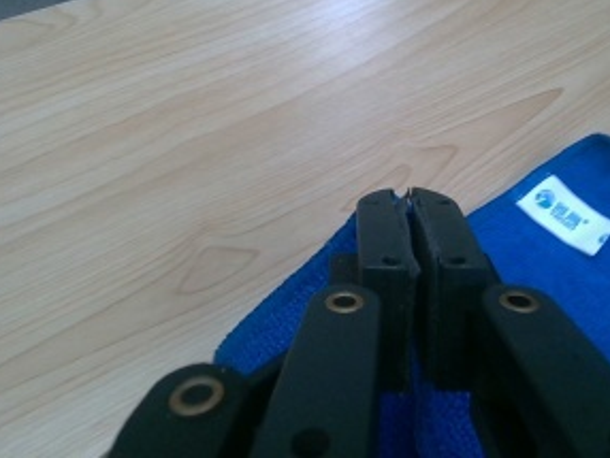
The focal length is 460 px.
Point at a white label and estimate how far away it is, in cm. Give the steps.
Pixel: (553, 207)
Edge pixels: (533, 189), (604, 244)
Size in pixels = sqrt((604 - 533)^2 + (244 - 189)^2) = 90 px
True size: about 3.5 cm
Distance = focal length * true size / size in pixels = 460 * 3.5 / 90 = 17.9 cm
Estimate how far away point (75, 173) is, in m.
0.190
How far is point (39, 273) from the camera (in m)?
0.166
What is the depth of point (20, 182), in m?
0.186
